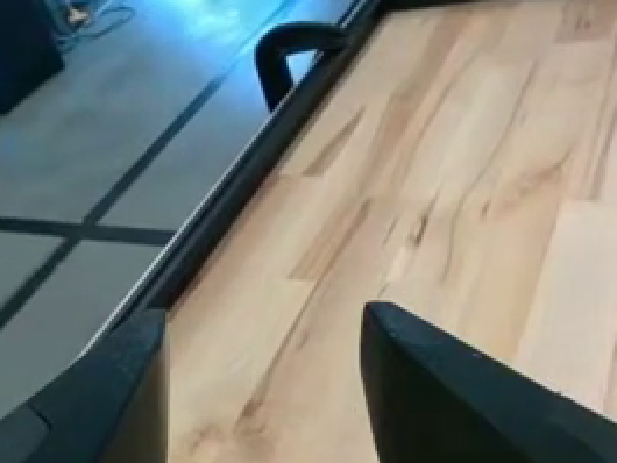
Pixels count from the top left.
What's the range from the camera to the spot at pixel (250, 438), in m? Roughly 0.412 m
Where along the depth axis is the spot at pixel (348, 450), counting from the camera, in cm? Roughly 39.3 cm
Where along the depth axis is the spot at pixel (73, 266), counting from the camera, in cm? Roughly 217.5 cm
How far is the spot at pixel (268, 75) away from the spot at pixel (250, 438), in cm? Roughly 45.8 cm
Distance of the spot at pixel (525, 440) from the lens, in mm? Roughly 70 mm
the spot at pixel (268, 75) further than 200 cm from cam No
